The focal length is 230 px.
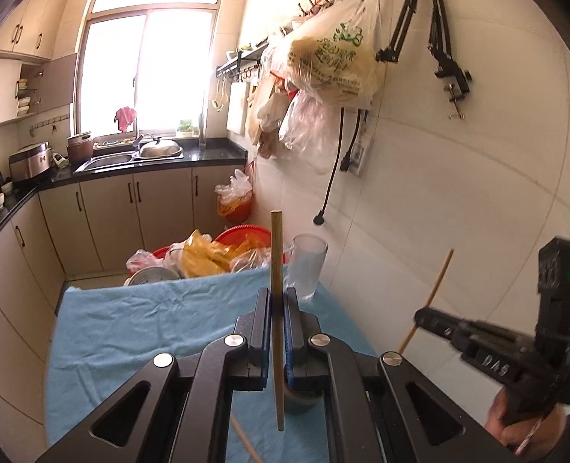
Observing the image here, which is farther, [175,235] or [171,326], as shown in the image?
[175,235]

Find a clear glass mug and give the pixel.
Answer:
(307, 266)

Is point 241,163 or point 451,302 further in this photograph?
point 241,163

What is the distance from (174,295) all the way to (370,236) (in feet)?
1.713

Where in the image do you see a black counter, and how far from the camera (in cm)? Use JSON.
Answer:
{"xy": [159, 165], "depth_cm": 116.0}

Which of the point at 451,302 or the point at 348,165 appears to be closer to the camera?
the point at 451,302

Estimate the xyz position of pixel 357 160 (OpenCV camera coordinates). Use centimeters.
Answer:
(19.6, -19.0, 57.9)

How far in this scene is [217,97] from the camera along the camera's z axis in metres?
1.492

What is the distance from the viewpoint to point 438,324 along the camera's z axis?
14.9 centimetres

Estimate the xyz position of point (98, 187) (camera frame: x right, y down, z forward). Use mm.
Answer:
(-1096, -267, 1016)

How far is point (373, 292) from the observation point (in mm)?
592

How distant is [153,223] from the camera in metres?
1.304

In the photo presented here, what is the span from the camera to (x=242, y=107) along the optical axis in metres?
1.295

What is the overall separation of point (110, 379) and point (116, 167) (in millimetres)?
1217

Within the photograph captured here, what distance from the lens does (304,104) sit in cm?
58.5

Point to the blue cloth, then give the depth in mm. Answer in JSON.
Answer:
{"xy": [148, 323], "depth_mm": 404}

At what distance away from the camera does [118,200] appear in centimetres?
112.2

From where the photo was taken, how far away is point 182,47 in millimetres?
1253

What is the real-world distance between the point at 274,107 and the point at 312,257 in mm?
637

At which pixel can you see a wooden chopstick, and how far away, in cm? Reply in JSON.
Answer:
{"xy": [276, 255], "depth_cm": 11.1}

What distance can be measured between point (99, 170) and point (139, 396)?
148.3cm
